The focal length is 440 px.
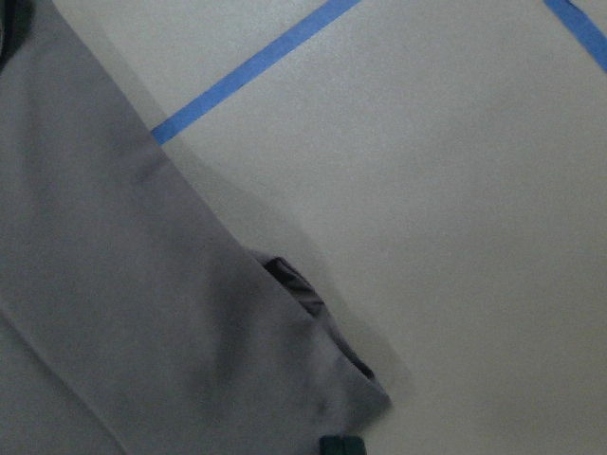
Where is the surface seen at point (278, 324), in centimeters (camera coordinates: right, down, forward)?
(-1.2, 4.4, 19.6)

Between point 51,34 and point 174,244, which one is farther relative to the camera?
point 51,34

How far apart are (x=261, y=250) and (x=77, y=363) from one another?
10.8 cm

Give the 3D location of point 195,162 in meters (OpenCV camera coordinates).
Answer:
(-0.054, -0.032, 0.217)

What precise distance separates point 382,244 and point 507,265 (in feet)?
0.175

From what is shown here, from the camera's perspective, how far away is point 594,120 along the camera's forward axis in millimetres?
187

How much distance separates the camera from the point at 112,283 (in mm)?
216

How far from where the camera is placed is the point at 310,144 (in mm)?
208

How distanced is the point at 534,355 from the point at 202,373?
14.4cm

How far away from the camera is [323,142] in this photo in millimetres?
207

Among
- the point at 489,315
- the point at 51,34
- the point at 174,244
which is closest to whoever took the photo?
the point at 489,315

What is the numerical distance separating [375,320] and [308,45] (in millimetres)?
135

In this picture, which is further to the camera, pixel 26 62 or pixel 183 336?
pixel 26 62

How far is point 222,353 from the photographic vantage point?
20.0cm

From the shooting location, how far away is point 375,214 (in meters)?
0.199

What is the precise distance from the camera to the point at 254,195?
0.210 metres

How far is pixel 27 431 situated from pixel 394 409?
18.0 cm

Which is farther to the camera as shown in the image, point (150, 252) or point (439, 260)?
point (150, 252)

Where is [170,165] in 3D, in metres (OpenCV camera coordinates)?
(-0.066, -0.030, 0.216)

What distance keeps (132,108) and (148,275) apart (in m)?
0.086

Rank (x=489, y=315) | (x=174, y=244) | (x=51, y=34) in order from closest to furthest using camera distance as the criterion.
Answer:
(x=489, y=315), (x=174, y=244), (x=51, y=34)

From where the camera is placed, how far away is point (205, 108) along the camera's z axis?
22.0 centimetres

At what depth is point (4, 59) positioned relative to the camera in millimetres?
240
